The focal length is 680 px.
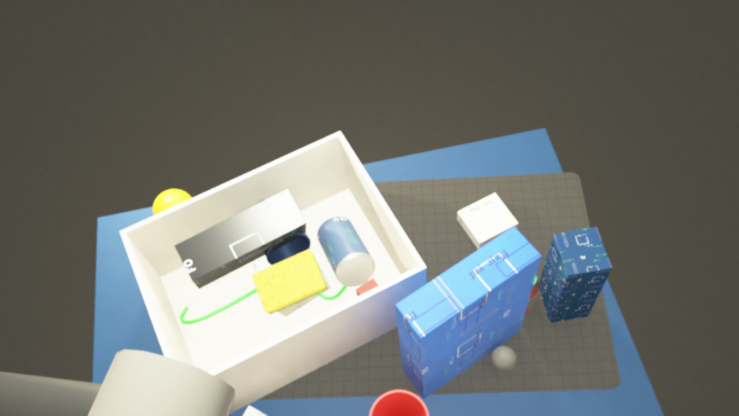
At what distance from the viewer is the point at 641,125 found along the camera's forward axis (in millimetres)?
2436

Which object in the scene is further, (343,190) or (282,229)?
(343,190)

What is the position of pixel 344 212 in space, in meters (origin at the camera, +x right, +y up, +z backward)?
(-0.047, -0.009, -1.286)

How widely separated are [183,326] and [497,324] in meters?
0.545

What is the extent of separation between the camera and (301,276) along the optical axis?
1.073 m

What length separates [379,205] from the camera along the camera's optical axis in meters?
1.108

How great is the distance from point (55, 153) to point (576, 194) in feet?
6.768

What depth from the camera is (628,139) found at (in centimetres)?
240.9

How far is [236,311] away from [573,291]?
1.873ft

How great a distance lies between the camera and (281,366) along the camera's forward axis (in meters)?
1.059

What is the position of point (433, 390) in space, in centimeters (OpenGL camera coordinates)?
(10.2, -29.3, -109.1)

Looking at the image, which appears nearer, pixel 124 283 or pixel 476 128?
pixel 124 283

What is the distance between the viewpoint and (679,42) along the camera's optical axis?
2.622 meters

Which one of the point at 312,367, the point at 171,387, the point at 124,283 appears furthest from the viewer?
the point at 124,283

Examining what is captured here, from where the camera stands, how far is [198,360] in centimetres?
115.7

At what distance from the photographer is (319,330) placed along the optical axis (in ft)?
3.351

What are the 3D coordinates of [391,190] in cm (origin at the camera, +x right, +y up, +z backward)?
(4.2, 3.4, -130.7)

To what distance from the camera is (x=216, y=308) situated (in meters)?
1.205

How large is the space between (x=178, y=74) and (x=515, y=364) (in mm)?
2092

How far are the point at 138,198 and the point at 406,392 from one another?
172.8cm

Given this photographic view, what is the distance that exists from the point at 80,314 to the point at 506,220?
5.214 ft

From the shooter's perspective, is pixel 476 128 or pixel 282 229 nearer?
pixel 282 229

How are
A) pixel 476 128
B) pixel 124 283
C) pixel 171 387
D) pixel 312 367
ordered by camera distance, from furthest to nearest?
pixel 476 128, pixel 124 283, pixel 312 367, pixel 171 387
